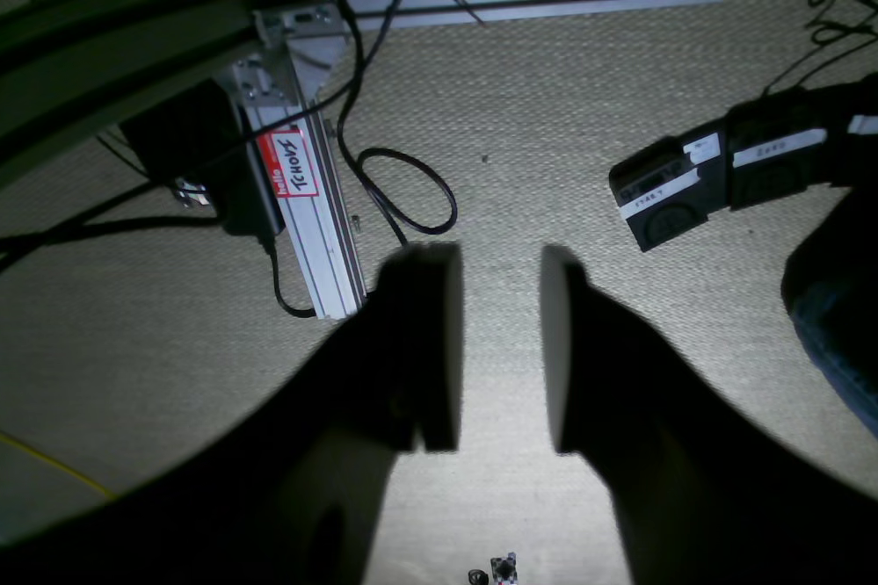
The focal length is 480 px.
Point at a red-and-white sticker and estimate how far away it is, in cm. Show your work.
Pixel: (285, 152)
Edge pixels: (268, 171), (310, 158)
Span in pixels = √((310 - 268)² + (171 - 158)²) = 44 px
Actual span ≈ 5.5 cm
Depth = focal length × actual span / span in pixels = 480 × 5.5 / 44 = 60.0 cm
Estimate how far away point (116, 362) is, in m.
0.863
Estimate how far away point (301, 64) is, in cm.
51.8
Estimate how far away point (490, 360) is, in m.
0.845
